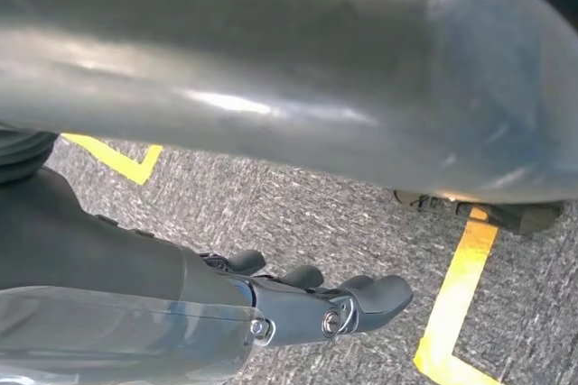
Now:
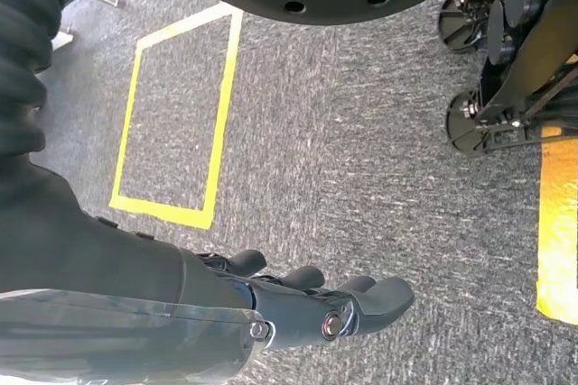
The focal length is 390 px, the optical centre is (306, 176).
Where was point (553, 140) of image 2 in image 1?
[477, 221]
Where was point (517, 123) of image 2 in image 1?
[453, 199]
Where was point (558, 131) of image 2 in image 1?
[484, 216]
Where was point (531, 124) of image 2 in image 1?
[465, 201]
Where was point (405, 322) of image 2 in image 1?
hidden
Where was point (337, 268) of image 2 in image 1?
hidden
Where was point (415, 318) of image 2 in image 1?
hidden
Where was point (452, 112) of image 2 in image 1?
hidden
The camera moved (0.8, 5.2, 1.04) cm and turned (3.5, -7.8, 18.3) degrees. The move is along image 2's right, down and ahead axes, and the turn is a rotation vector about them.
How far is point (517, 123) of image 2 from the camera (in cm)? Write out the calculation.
Same point in image 1: (453, 199)
Lens distortion: small
Without the rotation = (453, 199) rotated by (-3.5, 7.8, -18.3) degrees = (520, 165)
Disparity in y = 165 − 123 = 42 px
Pixels from centre = 165 − 176 = -11 px
Depth = (focal length × move down − pixels from centre × move ahead) / disparity = (390 × 5.2 − (-11) × 1.04) / 42 = (2028 − (-11.44)) / 42 = 2039.44 / 42 = 48.6 cm
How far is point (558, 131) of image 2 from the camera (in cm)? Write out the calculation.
Same point in image 1: (484, 216)
Lens distortion: small
Without the rotation = (484, 216) rotated by (-3.5, 7.8, -18.3) degrees = (561, 172)
Disparity in y = 172 − 131 = 41 px
Pixels from centre = 172 − 176 = -4 px
Depth = (focal length × move down − pixels from centre × move ahead) / disparity = (390 × 5.2 − (-4) × 1.04) / 41 = (2028 − (-4.16)) / 41 = 2032.16 / 41 = 49.6 cm
